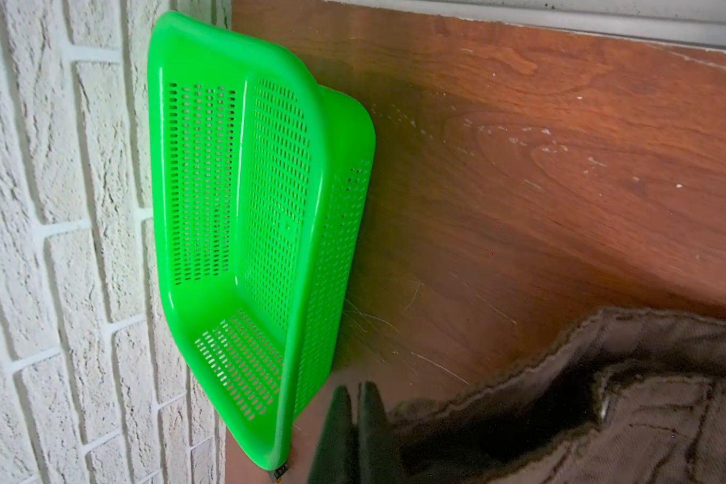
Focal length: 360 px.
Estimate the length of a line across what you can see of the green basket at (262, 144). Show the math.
True size ≈ 34.9 cm
Opposite edges: (258, 40), (275, 468)
Size in pixels = √((275 - 258)² + (468 - 40)²) = 428 px
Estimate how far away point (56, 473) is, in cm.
46.9
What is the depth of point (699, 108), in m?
0.170
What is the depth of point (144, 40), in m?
0.376
